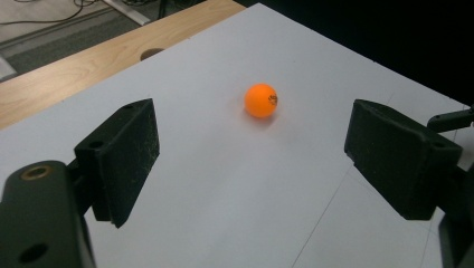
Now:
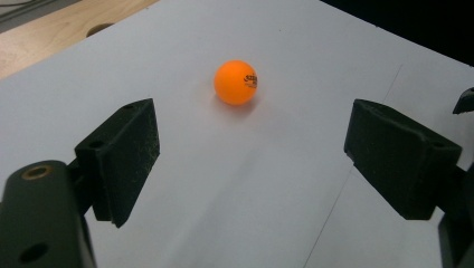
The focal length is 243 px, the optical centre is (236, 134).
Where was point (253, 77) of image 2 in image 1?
[275, 97]
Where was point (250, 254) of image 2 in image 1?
[269, 224]
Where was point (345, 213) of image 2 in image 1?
[341, 202]
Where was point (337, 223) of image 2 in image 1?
[334, 209]
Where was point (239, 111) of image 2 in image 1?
[262, 122]
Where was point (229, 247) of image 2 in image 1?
[254, 218]
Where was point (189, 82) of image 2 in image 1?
[223, 98]
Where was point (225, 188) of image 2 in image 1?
[251, 177]
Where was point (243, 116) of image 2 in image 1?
[264, 126]
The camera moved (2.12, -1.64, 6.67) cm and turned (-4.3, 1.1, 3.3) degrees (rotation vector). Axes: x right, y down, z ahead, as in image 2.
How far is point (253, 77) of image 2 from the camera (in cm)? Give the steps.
Match in image 1: (275, 97)
Lens distortion: small
With the camera's turn undone = (275, 97) rotated by (4.3, -1.1, -3.3) degrees = (268, 76)
Disparity in x = 268 - 253 = 15 px
Pixels from centre = 268 - 236 = 32 px
Depth = (focal length × move right - pixels from centre × move ahead) / disparity = (243 × 2.12 - 32 × 6.67) / 15 = (515.16 - 213.44) / 15 = 301.72 / 15 = 20.1 cm
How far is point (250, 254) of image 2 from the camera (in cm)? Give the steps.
Match in image 1: (269, 224)
Lens distortion: small
With the camera's turn undone = (269, 224) rotated by (4.3, -1.1, -3.3) degrees = (268, 202)
Disparity in y = 202 - 254 = -52 px
Pixels from centre = 202 - 134 = 68 px
Depth = (focal length × move down - pixels from centre × move ahead) / disparity = (243 × (-1.64) - 68 × 6.67) / (-52) = (-398.52 - 453.56) / (-52) = -852.08 / (-52) = 16.4 cm
